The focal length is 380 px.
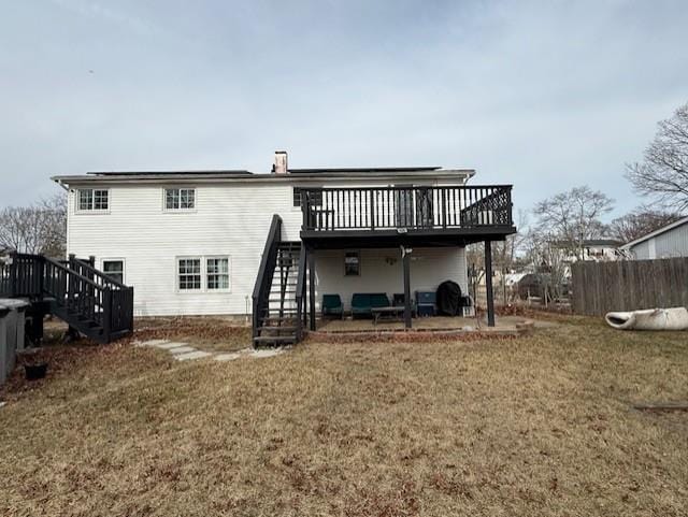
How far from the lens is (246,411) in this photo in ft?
14.1

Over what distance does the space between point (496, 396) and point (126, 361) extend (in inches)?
250

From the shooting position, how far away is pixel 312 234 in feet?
30.1

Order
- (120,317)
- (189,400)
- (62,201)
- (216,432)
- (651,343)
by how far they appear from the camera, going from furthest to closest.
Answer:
(62,201), (120,317), (651,343), (189,400), (216,432)

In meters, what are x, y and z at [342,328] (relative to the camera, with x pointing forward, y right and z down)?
(9.45, -0.04, 1.75)

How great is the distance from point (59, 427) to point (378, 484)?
3429 millimetres

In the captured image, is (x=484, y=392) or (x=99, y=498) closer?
(x=99, y=498)

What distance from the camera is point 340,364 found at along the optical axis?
632 cm

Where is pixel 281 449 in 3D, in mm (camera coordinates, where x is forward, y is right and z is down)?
(3359, -559, 1701)

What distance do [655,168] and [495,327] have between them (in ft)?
59.4

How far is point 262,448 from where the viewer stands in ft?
11.1

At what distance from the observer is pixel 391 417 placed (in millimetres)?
4055

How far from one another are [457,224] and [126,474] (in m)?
9.60

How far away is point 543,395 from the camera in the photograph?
471 cm

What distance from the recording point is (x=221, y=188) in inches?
527

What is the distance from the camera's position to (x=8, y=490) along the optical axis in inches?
108

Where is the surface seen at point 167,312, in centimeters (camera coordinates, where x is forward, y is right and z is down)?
(1295, -606, 184)

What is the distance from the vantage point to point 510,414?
4117 mm

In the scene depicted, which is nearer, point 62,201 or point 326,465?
point 326,465

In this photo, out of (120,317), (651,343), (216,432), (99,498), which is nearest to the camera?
(99,498)

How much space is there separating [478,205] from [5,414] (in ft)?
31.6

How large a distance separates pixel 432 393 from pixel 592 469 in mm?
2028

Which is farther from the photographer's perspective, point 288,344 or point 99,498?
point 288,344
